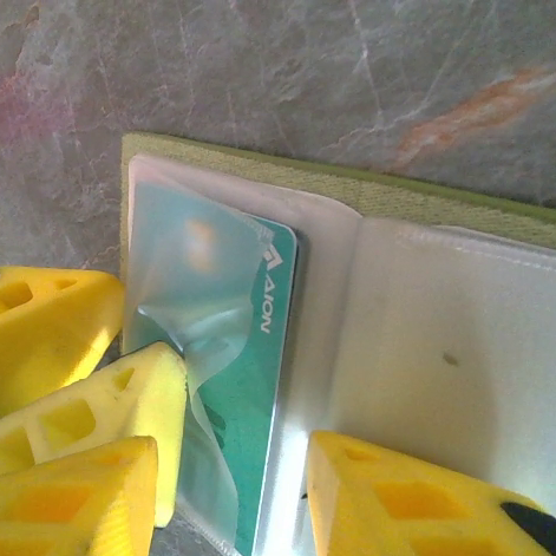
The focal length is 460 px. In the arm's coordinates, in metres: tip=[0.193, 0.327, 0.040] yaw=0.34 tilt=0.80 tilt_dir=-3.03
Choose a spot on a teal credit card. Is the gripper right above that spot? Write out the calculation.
Teal credit card: pixel (237, 396)
Spot straight below the gripper: (268, 428)
Error right in the image ≈ -0.009 m
Error up in the image ≈ 0.005 m
Image right, in the arm's axes = (cos(yaw), sin(yaw)) = (cos(0.34), sin(0.34)) = (0.943, 0.333)
Image up, in the arm's axes = (-sin(yaw), cos(yaw)) = (-0.333, 0.943)
Move = error right × image right + error up × image up = -0.009 × (0.943, 0.333) + 0.005 × (-0.333, 0.943) = (-0.010, 0.002) m
Target = tip + move = (0.193, 0.327) + (-0.010, 0.002) = (0.183, 0.329) m
Length of the move = √((-0.010)² + 0.002²) = 0.010 m
Lined up (within 0.02 m)? 0.010 < 0.02, so yes
